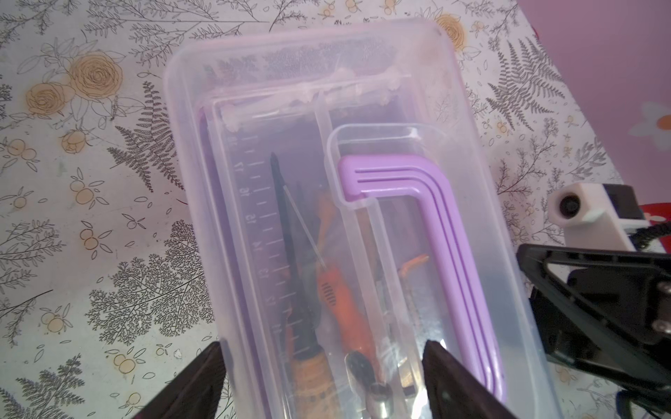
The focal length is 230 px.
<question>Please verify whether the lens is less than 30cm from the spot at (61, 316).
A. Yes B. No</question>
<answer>A</answer>
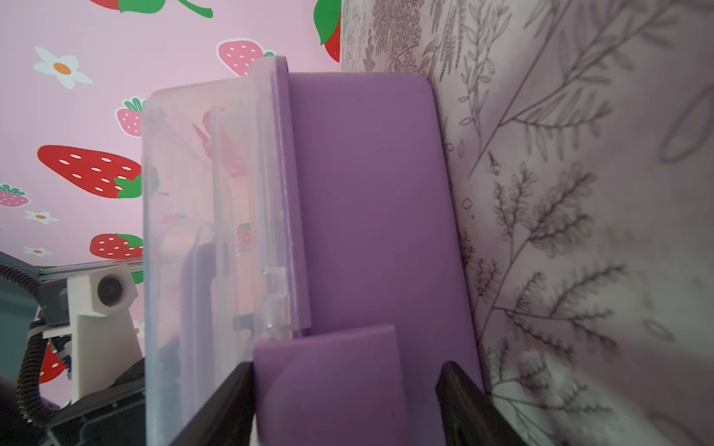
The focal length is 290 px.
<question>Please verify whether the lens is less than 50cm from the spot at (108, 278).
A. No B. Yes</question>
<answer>B</answer>
